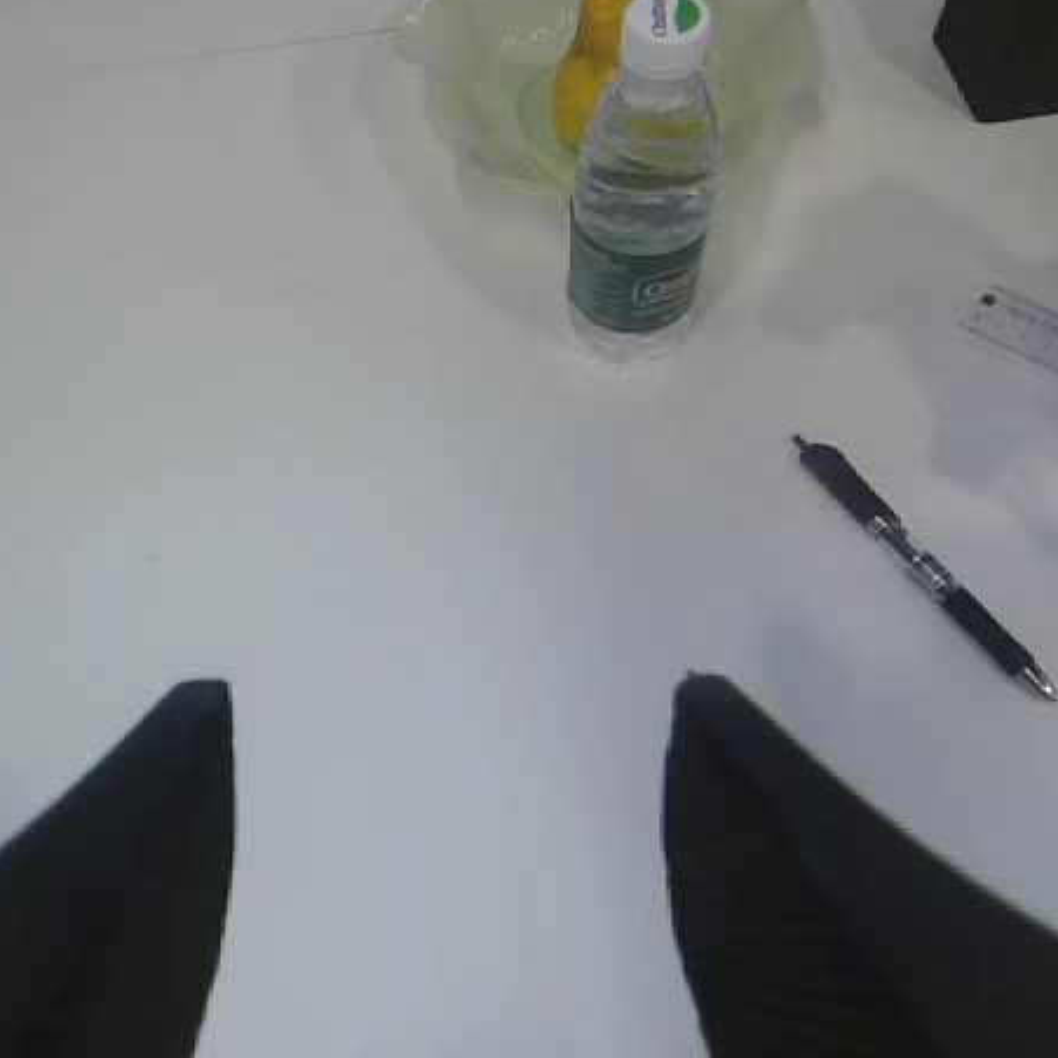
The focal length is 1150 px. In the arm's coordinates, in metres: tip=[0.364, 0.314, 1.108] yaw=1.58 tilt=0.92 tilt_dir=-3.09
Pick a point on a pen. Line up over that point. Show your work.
Pen: pixel (824, 460)
Spot straight below the gripper: (485, 1049)
Gap right in the image: about 0.154 m
Gap up in the image: about 0.231 m
Image right, in the arm's axes = (cos(yaw), sin(yaw)) = (cos(1.58), sin(1.58)) = (-0.009, 1.000)
Image up, in the arm's axes = (-sin(yaw), cos(yaw)) = (-1.000, -0.009)
Move = gap right * image right + gap up * image up = 0.154 * (-0.009, 1.000) + 0.231 * (-1.000, -0.009) = (-0.232, 0.152) m
Goal = tip + move = (0.364, 0.314) + (-0.232, 0.152) = (0.132, 0.466) m
Length of the move = sqrt((-0.232)^2 + 0.152^2) = 0.277 m
Lined up before moving (within 0.02 m)? 0.277 >= 0.02, so no
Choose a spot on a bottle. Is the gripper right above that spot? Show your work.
Bottle: pixel (650, 148)
Spot straight below the gripper: (485, 1049)
Gap right in the image: about 0.071 m
Gap up in the image: about 0.301 m
Image right, in the arm's axes = (cos(yaw), sin(yaw)) = (cos(1.58), sin(1.58)) = (-0.009, 1.000)
Image up, in the arm's axes = (-sin(yaw), cos(yaw)) = (-1.000, -0.009)
Move = gap right * image right + gap up * image up = 0.071 * (-0.009, 1.000) + 0.301 * (-1.000, -0.009) = (-0.302, 0.068) m
Goal = tip + move = (0.364, 0.314) + (-0.302, 0.068) = (0.062, 0.382) m
Length of the move = sqrt((-0.302)^2 + 0.068^2) = 0.310 m
Lined up (within 0.02 m)? 0.310 >= 0.02, so no
